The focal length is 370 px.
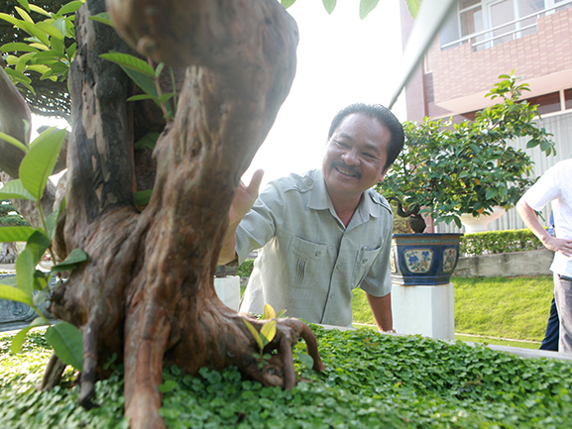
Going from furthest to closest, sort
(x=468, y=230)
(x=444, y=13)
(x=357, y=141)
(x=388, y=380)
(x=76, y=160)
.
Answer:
(x=468, y=230) → (x=357, y=141) → (x=388, y=380) → (x=76, y=160) → (x=444, y=13)

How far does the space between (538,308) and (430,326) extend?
1.98 meters

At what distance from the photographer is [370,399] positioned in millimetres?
831

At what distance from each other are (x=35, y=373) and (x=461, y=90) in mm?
6446

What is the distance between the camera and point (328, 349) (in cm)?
129

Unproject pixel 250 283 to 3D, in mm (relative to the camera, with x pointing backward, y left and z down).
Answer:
(-2363, 228, 442)

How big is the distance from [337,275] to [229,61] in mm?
1663

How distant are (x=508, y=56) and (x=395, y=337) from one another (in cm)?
448

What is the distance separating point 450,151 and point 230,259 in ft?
8.05

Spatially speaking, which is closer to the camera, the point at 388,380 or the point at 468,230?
the point at 388,380

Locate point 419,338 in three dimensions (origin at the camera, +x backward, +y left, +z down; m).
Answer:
(-1.42, -0.50, 0.47)

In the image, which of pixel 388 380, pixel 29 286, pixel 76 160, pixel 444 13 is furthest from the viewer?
pixel 388 380

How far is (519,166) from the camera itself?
3.15m

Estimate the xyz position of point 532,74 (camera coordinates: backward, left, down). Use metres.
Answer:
(-5.59, -3.63, -2.06)

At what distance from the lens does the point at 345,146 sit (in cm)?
191

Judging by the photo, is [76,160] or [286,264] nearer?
[76,160]

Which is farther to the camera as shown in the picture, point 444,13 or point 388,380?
point 388,380

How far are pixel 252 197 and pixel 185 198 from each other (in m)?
0.54

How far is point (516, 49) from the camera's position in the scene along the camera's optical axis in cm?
417

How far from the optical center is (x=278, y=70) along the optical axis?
2.16ft

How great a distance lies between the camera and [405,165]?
351 centimetres

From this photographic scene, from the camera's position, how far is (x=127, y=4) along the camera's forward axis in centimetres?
42

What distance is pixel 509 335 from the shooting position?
3.88 m
